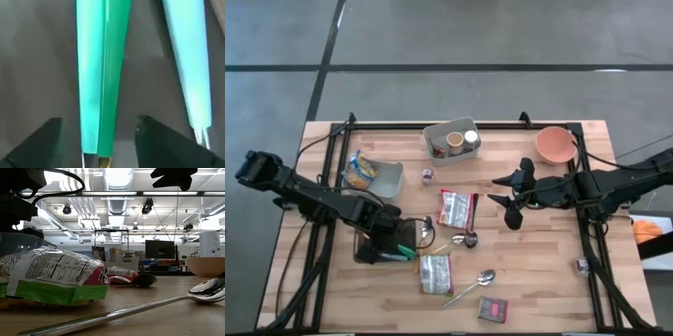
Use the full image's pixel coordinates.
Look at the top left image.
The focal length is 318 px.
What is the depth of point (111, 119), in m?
0.109
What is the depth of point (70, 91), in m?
0.133
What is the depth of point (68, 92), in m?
0.133
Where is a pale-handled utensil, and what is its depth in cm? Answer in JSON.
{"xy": [184, 12], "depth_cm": 11.9}
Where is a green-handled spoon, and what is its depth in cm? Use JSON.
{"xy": [119, 13], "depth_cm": 10.5}
